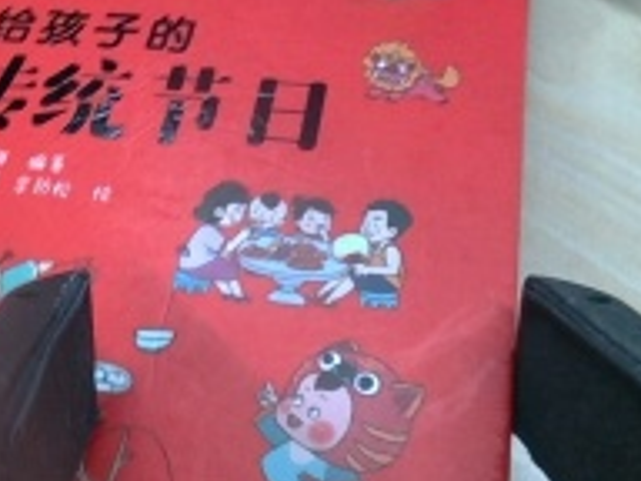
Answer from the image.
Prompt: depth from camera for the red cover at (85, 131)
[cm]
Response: 12.4

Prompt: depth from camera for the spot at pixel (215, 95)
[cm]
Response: 12.8

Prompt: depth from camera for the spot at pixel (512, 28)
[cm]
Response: 13.8

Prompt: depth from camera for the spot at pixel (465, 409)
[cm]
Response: 9.1

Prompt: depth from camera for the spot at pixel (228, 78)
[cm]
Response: 13.1

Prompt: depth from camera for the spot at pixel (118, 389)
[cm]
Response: 9.2

